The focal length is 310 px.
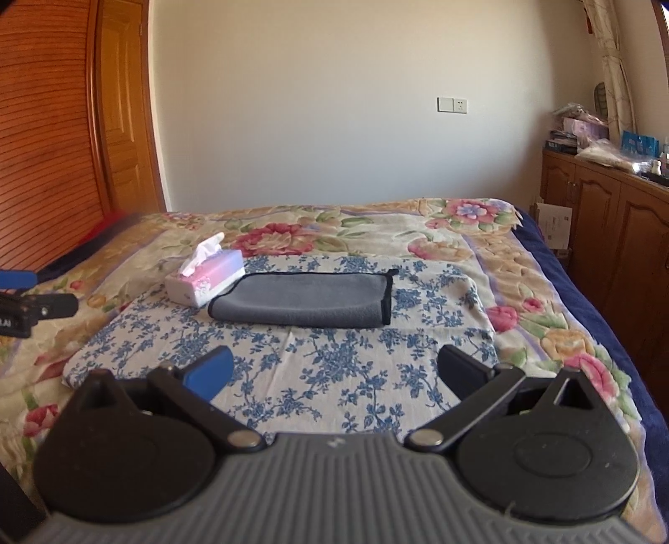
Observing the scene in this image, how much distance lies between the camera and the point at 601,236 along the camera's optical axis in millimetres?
953

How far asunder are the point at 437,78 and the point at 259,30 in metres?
1.080

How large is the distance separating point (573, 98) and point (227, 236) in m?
2.038

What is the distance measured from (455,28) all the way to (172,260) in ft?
5.888

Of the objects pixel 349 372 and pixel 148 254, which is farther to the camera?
pixel 148 254

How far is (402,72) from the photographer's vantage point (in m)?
1.411

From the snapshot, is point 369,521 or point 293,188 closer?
point 369,521

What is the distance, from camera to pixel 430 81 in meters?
1.409

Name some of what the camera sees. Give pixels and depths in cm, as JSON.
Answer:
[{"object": "wooden door", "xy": [121, 109], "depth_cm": 138.1}]

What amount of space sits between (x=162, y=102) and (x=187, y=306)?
190.0cm

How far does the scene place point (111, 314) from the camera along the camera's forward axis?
55.6 centimetres

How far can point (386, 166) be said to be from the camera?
1.680 metres

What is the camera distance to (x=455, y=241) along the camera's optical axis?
0.788 m

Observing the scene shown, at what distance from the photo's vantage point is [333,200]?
182.4 centimetres

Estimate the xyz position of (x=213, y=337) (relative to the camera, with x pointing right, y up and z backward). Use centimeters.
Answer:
(-19.1, -9.8, -44.5)

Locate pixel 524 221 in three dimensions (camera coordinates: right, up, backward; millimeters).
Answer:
(617, 175, -875)

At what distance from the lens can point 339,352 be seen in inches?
16.02
